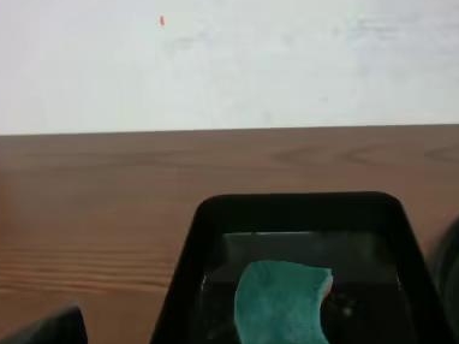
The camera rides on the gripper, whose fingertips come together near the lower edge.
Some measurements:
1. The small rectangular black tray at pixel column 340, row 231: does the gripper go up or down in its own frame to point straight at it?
You'd move down.
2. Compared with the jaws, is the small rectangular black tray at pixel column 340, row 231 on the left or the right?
Easy: right.
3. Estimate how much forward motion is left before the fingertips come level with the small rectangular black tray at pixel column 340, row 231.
25.2 centimetres from the fingertips.
